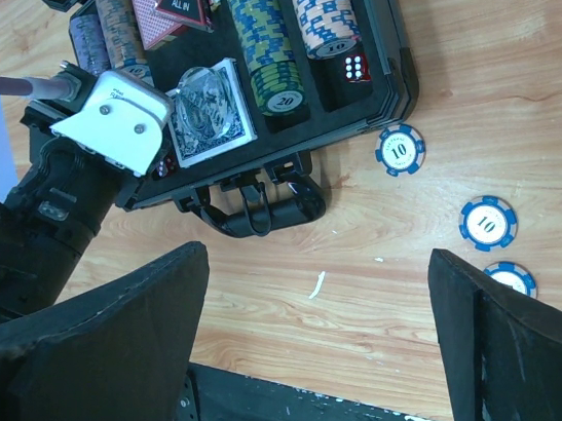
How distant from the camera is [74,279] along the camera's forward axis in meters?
0.69

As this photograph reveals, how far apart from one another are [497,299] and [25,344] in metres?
0.09

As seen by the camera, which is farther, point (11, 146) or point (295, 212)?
point (11, 146)

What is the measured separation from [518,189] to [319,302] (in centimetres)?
20.3

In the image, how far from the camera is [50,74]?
0.62 metres

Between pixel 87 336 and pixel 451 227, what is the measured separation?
28.1cm

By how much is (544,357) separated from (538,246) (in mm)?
256

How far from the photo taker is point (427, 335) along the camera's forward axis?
34.3 centimetres

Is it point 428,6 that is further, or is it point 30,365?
point 428,6

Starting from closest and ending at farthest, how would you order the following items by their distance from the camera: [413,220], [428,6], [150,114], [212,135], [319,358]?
[150,114]
[428,6]
[413,220]
[212,135]
[319,358]

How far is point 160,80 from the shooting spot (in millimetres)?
403

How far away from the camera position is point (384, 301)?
1.189 feet

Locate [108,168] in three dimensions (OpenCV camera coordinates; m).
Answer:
(-0.118, -0.029, 0.320)

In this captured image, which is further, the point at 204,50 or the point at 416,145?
the point at 204,50

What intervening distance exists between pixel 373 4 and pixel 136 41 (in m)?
0.23

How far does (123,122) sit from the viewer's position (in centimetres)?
25.9

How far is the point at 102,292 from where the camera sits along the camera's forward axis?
0.346 feet

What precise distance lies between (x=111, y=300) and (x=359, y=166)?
27.8cm

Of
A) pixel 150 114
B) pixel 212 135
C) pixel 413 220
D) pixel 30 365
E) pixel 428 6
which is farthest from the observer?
pixel 212 135

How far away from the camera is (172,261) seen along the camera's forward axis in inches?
4.98

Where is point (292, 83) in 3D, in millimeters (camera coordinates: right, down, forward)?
(9, -89, 309)

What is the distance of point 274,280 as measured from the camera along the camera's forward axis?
0.44 metres

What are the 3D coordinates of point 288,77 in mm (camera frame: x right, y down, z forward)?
(6, -93, 308)
